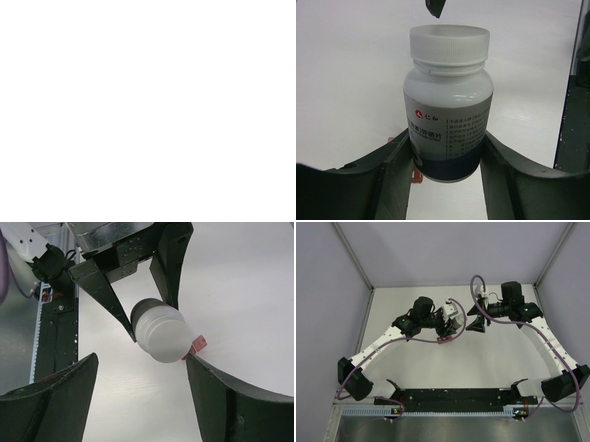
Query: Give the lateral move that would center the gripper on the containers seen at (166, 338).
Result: Right 2.0 centimeters.
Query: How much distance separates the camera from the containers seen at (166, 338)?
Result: 15.0 centimeters.
